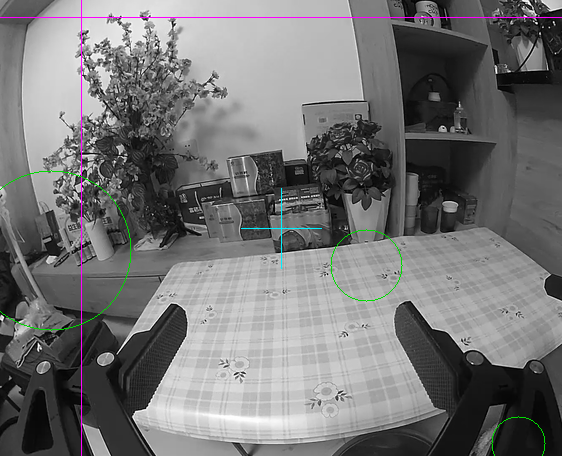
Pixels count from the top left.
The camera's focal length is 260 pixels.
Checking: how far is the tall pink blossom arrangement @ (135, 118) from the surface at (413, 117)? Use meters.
Around 1.113 metres
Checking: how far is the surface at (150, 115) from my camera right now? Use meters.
Around 0.798 metres
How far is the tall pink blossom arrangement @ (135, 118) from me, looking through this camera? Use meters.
Around 0.833 metres
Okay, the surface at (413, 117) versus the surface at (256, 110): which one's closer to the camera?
The surface at (413, 117)
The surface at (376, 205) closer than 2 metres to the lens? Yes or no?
Yes
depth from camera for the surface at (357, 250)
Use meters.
Around 0.791 metres
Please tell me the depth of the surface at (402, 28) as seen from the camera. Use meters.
Around 0.561 metres
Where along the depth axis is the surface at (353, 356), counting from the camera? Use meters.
Around 0.425 metres
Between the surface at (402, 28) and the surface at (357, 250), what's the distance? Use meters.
Around 0.749 metres
